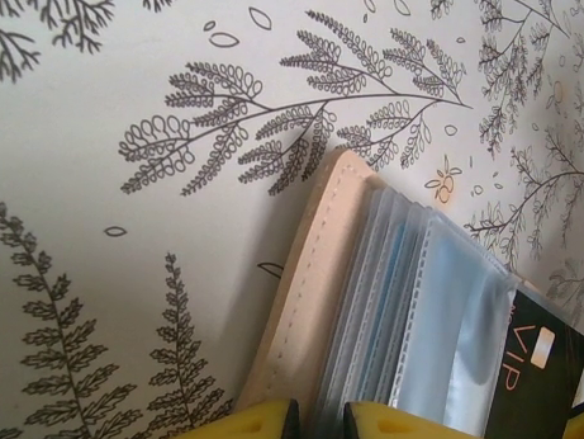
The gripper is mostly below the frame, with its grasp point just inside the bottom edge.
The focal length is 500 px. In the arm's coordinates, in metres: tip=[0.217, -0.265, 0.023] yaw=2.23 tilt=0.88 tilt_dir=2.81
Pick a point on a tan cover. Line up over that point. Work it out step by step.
Tan cover: at (309, 281)
Spot straight below the gripper: (319, 422)
Error right in the picture ~ 0.003 m
Error up in the picture ~ 0.027 m
Picture right, in the arm's axes = (cos(yaw), sin(yaw)) = (cos(2.23), sin(2.23)) = (-0.612, 0.790)
Picture up, in the arm's axes = (-sin(yaw), cos(yaw)) = (-0.790, -0.612)
Move = error right * picture right + error up * picture up = 0.003 * (-0.612, 0.790) + 0.027 * (-0.790, -0.612) = (-0.023, -0.014) m
Target = tip + move = (0.217, -0.265) + (-0.023, -0.014) = (0.194, -0.279) m
Length of the move = sqrt((-0.023)**2 + (-0.014)**2) = 0.027 m
Lined up to begin with (within 0.02 m)? 0.027 >= 0.02, so no
